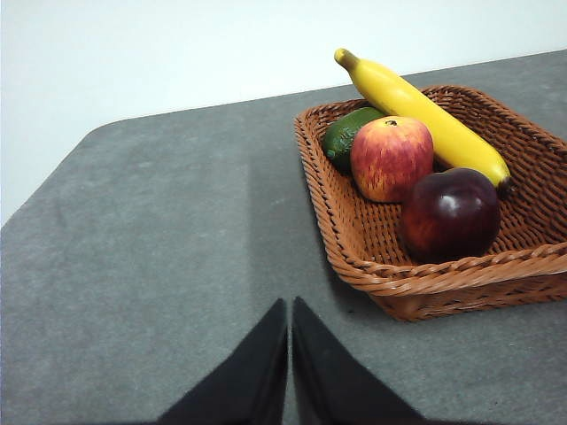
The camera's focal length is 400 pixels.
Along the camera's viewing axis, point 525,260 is 21 cm out.
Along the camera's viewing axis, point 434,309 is 24 cm out.
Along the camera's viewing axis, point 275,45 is 66 cm out.
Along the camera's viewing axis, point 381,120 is 34 cm out.
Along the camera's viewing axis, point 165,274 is 33 cm out.
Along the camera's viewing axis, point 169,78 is 67 cm out.
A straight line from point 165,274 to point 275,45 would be 47 cm long.
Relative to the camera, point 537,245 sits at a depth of 29 cm.
